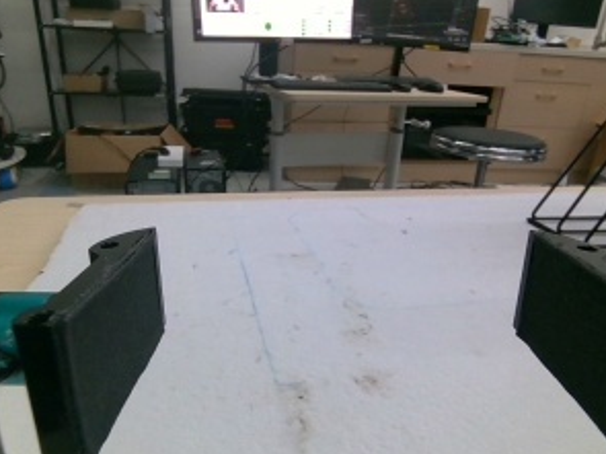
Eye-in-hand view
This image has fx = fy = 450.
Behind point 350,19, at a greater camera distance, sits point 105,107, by 1.2 m.
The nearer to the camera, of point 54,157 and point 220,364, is point 220,364.
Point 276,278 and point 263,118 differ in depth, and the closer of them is point 276,278.
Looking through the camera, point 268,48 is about 1.8 m away.
